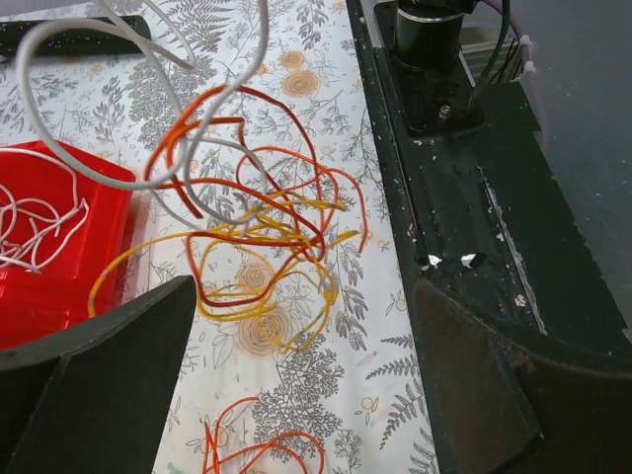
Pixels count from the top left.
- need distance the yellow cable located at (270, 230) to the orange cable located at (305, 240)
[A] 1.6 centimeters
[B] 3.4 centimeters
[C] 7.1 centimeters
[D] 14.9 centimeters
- B
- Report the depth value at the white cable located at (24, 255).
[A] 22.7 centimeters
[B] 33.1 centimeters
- B
